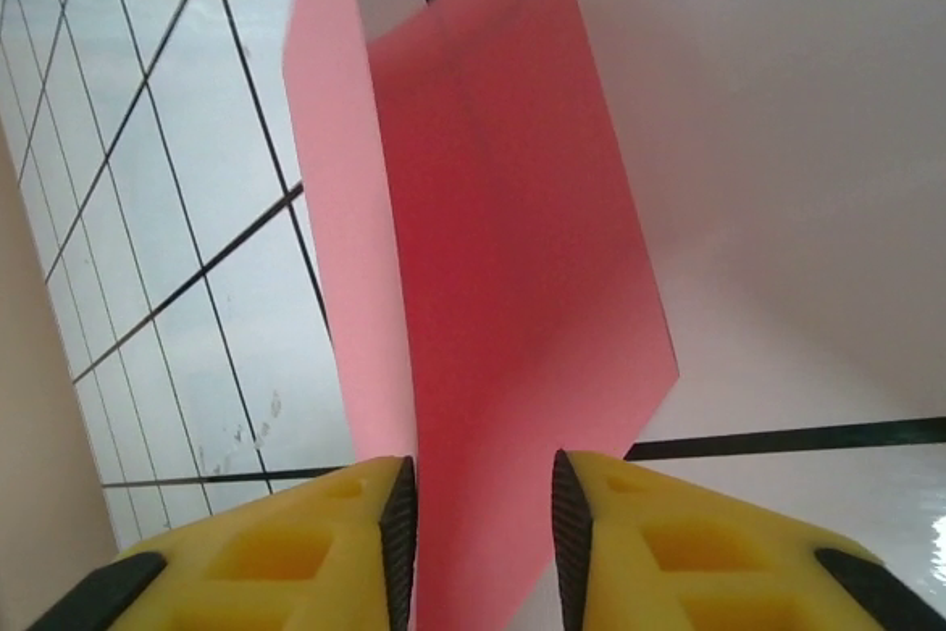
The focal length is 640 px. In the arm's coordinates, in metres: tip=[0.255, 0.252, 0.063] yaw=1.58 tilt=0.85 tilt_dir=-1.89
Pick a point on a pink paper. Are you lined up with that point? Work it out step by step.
Pink paper: at (330, 91)
Going straight down, the gripper lands at: (671, 383)
Offset right in the picture ≈ -0.117 m
Offset up in the picture ≈ 0.061 m
Picture right, in the arm's axes = (cos(yaw), sin(yaw)) = (cos(1.58), sin(1.58)) = (-0.009, 1.000)
Picture up, in the arm's axes = (-sin(yaw), cos(yaw)) = (-1.000, -0.009)
Move = offset right × picture right + offset up × picture up = -0.117 × (-0.009, 1.000) + 0.061 × (-1.000, -0.009) = (-0.060, -0.118) m
New position = tip + move = (0.255, 0.252) + (-0.060, -0.118) = (0.195, 0.134) m
Distance to move = √((-0.060)² + (-0.118)²) = 0.132 m
Lined up (within 0.02 m)? 0.132 ≥ 0.02, so no
